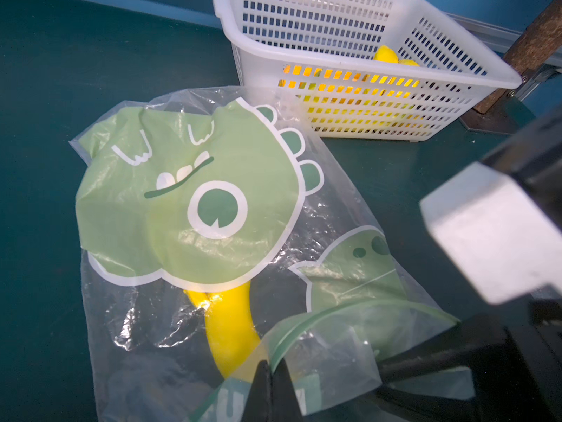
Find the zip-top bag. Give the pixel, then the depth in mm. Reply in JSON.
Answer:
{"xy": [193, 205], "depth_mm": 170}

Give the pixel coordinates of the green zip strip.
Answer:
(339, 308)

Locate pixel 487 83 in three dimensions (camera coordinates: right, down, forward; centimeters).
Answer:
(22.3, -12.9, 26.8)

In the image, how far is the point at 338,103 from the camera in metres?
0.265

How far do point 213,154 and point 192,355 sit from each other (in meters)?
0.134

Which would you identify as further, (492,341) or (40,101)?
(40,101)

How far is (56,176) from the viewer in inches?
7.91

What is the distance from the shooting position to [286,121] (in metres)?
0.206

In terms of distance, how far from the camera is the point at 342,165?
28.6cm

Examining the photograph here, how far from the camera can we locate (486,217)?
0.192 feet

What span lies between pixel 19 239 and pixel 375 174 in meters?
0.339

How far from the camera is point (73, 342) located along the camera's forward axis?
0.145 m

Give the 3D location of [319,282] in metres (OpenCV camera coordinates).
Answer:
(0.029, 0.051, 0.179)

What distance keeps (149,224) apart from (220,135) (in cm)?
8.3

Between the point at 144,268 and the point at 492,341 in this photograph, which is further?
the point at 144,268

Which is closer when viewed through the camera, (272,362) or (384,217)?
(272,362)

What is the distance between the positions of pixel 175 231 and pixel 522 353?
18.8 centimetres

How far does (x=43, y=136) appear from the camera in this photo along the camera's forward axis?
0.719ft

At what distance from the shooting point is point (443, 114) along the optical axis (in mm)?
311

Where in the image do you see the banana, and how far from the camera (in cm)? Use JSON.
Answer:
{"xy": [229, 328], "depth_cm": 15.9}
